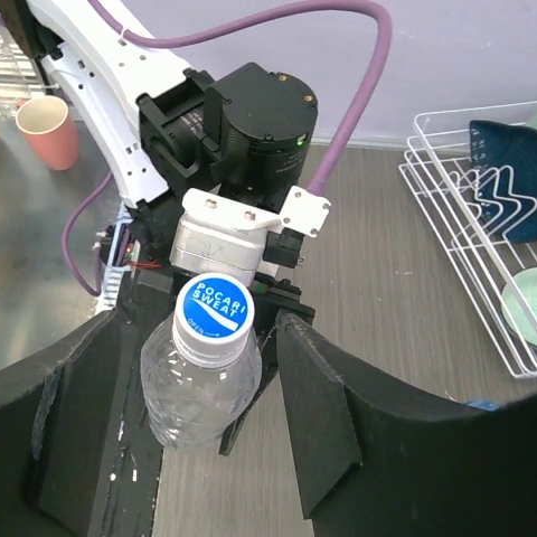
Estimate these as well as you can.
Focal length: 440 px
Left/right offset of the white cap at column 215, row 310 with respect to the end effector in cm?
Close to 0.6 cm right.
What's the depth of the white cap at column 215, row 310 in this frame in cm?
Its depth is about 15.8 cm.
